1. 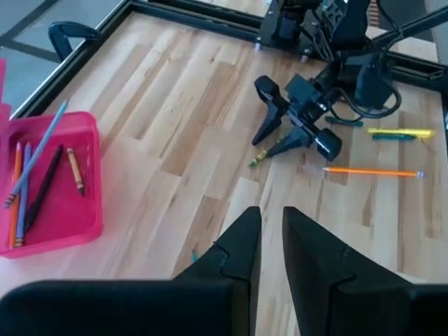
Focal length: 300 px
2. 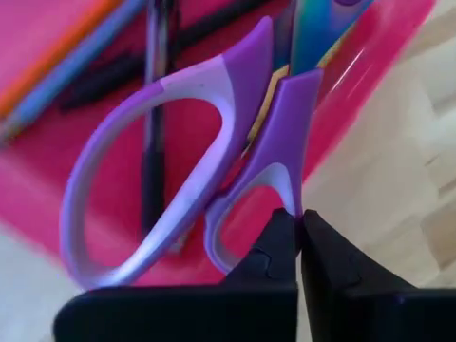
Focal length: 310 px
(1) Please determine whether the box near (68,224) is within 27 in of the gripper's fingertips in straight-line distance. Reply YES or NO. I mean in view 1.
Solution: YES
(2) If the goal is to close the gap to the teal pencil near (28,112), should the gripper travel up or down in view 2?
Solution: up
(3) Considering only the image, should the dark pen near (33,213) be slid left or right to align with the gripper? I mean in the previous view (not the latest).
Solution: right
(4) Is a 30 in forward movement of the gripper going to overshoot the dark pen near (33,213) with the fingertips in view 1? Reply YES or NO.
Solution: YES
